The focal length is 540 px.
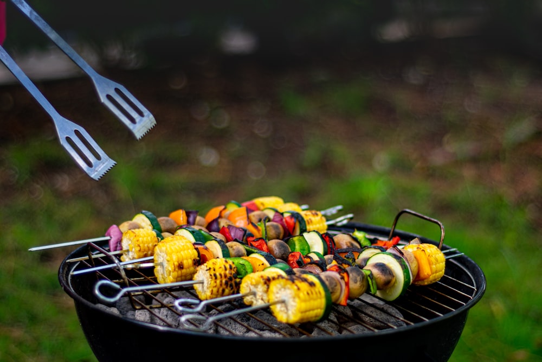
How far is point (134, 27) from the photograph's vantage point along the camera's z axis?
6.80 meters

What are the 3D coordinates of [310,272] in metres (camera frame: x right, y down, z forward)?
(0.15, 0.34, 2.01)

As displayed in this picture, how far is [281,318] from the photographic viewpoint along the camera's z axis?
5.69ft

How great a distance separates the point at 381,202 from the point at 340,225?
2.63 m

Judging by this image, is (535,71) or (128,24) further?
(535,71)

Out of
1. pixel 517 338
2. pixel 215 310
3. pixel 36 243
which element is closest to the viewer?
pixel 215 310

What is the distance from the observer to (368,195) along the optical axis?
5477mm

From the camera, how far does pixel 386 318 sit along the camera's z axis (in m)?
2.28

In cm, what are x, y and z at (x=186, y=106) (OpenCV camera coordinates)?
(-107, -95, 688)

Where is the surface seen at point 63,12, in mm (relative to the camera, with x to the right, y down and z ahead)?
(-2388, -1935, 6230)

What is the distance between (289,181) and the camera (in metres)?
5.86

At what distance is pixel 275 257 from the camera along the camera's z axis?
228 cm

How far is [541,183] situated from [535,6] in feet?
12.3

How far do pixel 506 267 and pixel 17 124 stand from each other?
5.29m

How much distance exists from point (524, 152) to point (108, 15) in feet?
16.9

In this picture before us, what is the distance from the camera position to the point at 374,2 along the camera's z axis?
25.1 feet

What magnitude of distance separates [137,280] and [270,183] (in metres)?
3.54

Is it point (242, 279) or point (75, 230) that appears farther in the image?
point (75, 230)

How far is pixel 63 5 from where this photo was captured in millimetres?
6207

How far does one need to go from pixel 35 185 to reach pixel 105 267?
398cm

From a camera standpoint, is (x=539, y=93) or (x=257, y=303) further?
(x=539, y=93)

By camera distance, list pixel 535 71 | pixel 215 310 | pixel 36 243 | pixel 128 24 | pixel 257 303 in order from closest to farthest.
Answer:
1. pixel 257 303
2. pixel 215 310
3. pixel 36 243
4. pixel 128 24
5. pixel 535 71

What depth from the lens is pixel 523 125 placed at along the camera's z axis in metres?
6.55
